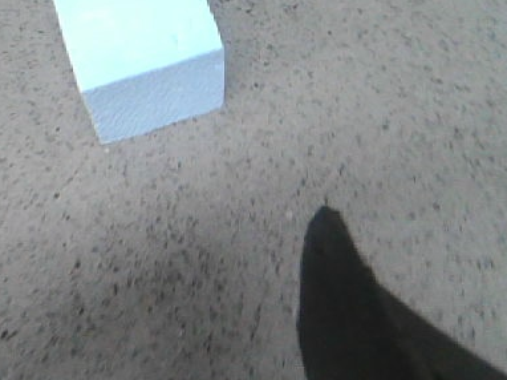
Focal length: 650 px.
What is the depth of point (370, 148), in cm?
29.2
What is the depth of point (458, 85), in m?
0.298
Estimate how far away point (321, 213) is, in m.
0.117
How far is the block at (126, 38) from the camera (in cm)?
25.5
